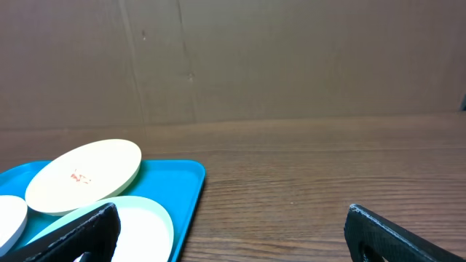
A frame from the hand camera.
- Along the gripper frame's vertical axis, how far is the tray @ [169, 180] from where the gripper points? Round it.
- Down: 19 centimeters.
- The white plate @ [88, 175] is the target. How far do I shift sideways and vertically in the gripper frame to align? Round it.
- Left: 27 centimeters, down: 19 centimeters.
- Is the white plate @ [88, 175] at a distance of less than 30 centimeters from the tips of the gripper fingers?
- No.
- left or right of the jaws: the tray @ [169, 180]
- Left.
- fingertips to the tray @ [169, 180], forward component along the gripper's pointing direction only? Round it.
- About 27 centimeters.
